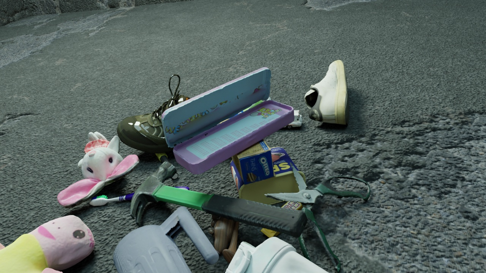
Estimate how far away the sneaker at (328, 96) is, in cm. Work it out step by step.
Opposite edges: (335, 60), (333, 123)
True size across the view ≈ 15.6 cm
Size in pixels = √((335 − 333)² + (123 − 60)²) = 63 px
Focal length ≈ 350 px
Depth = focal length × true size / size in pixels = 350 × 15.6 / 63 = 86.7 cm
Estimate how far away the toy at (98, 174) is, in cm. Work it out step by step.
Opposite edges: (101, 134), (65, 207)
True size across the view ≈ 16.5 cm
Size in pixels = √((101 − 65)² + (207 − 134)²) = 81 px
Depth = focal length × true size / size in pixels = 350 × 16.5 / 81 = 71.3 cm
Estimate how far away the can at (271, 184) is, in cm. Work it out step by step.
Opposite edges: (236, 187), (296, 167)
True size across the view ≈ 11.3 cm
Size in pixels = √((296 − 236)² + (187 − 167)²) = 63 px
Depth = focal length × true size / size in pixels = 350 × 11.3 / 63 = 62.8 cm
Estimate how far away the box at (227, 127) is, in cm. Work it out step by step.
Opposite edges: (180, 164), (289, 105)
True size across the view ≈ 19.9 cm
Size in pixels = √((289 − 180)² + (164 − 105)²) = 124 px
Depth = focal length × true size / size in pixels = 350 × 19.9 / 124 = 56.2 cm
